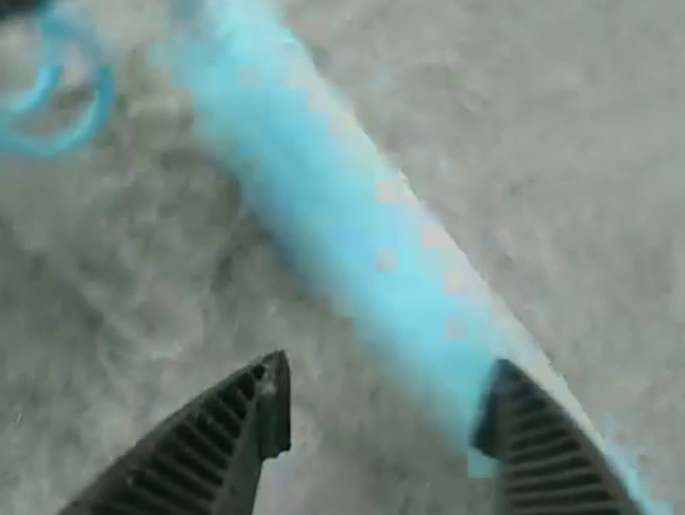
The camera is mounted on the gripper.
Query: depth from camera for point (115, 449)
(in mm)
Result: 212 mm
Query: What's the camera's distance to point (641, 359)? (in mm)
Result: 293 mm
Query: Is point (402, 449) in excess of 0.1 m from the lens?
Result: Yes
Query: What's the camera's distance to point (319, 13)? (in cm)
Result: 28 cm
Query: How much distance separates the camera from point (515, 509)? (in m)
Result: 0.09 m
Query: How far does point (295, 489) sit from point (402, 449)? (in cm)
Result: 4 cm
